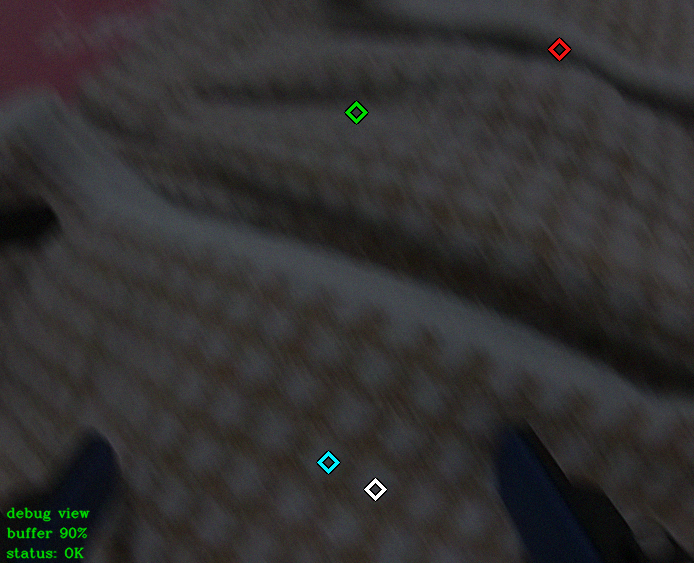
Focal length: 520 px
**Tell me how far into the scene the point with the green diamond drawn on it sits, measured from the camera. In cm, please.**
roughly 16.5 cm

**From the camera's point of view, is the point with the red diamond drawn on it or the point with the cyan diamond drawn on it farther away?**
the point with the red diamond drawn on it

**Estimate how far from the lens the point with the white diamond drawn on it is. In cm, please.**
roughly 10.7 cm

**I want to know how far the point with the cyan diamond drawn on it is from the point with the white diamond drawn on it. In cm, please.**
roughly 1.2 cm

